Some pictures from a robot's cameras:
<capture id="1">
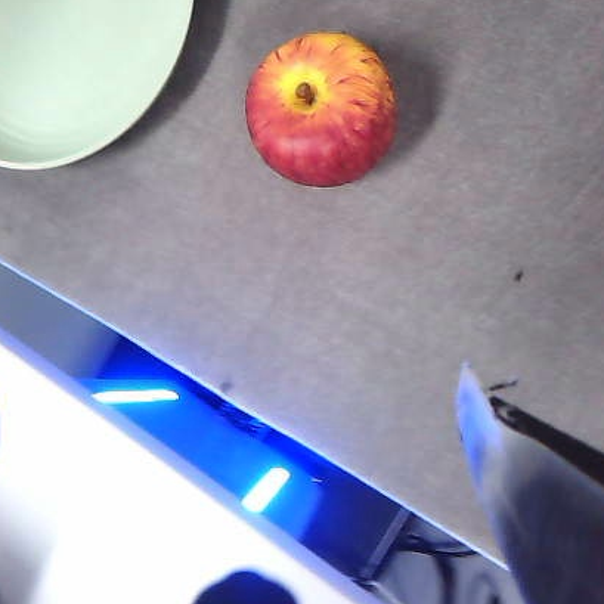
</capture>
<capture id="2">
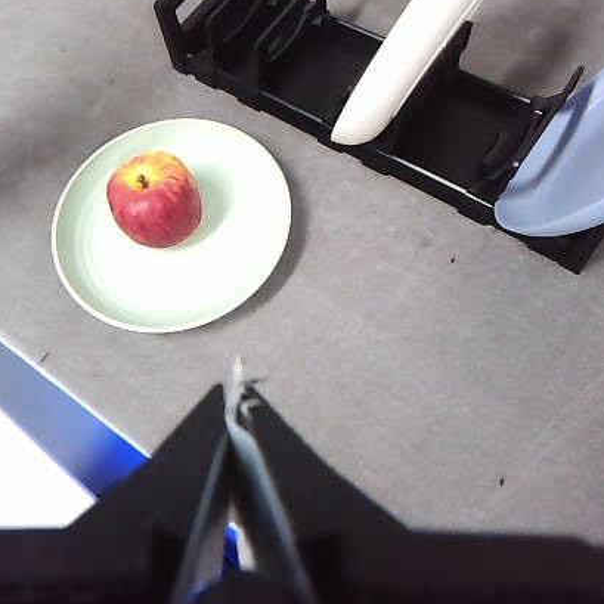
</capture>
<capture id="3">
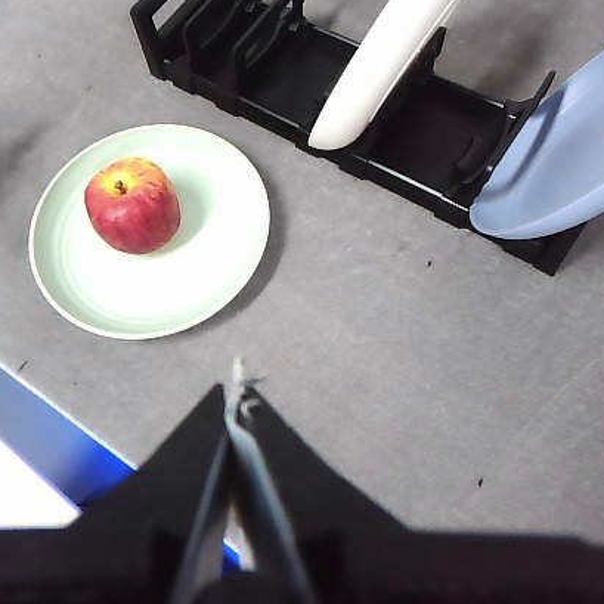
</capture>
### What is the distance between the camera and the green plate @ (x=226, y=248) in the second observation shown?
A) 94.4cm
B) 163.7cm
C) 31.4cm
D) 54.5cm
D) 54.5cm

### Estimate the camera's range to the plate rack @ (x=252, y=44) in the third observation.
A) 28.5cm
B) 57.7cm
B) 57.7cm

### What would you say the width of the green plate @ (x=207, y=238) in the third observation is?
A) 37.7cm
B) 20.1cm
B) 20.1cm

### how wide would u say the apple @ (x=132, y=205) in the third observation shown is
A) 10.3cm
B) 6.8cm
B) 6.8cm

